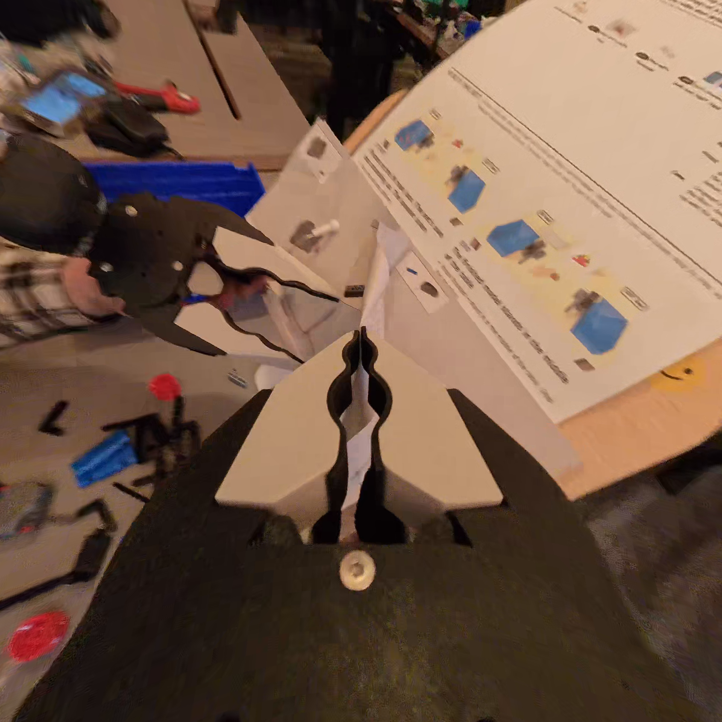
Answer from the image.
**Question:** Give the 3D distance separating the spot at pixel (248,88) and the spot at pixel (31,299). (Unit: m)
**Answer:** roughly 0.880 m

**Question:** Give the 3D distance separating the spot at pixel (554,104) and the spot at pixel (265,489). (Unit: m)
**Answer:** roughly 0.304 m

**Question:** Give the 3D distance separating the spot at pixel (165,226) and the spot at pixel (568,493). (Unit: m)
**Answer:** roughly 0.307 m

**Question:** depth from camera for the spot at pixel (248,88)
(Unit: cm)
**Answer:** roughly 81.2 cm

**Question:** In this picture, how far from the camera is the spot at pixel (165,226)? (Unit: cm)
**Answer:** roughly 20.5 cm

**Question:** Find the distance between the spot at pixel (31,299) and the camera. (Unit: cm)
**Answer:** roughly 25.3 cm

